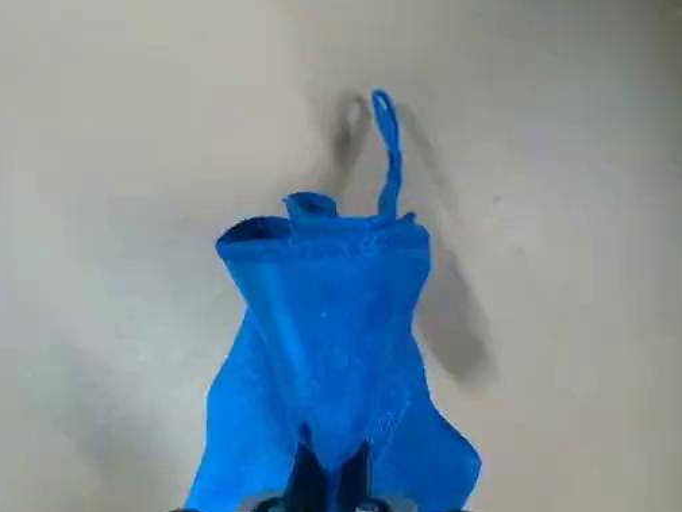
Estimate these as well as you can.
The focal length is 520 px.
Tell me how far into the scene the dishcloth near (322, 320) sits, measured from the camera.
5.2 in.
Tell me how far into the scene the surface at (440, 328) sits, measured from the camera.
10.3 in.
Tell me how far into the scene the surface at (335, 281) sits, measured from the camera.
5.1 in.
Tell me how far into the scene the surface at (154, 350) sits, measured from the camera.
10.2 in.
